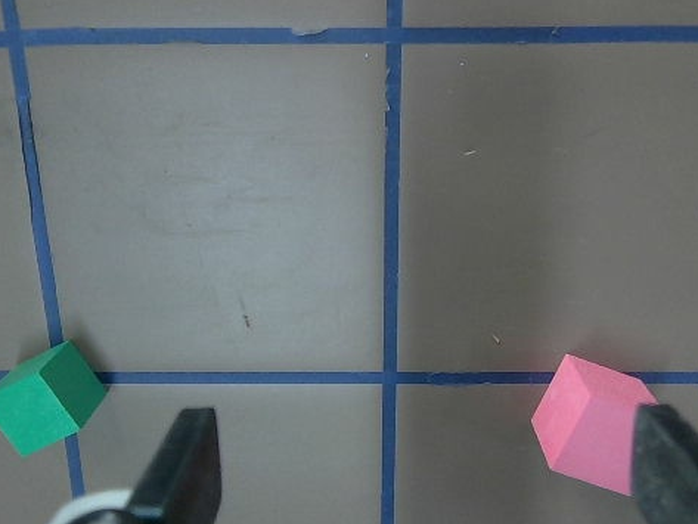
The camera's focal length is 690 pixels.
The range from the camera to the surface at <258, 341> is 49.5 centimeters.
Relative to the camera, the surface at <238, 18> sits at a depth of 42.7 centimeters.
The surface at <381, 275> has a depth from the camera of 47.5 centimeters.
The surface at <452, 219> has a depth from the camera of 46.1 centimeters.
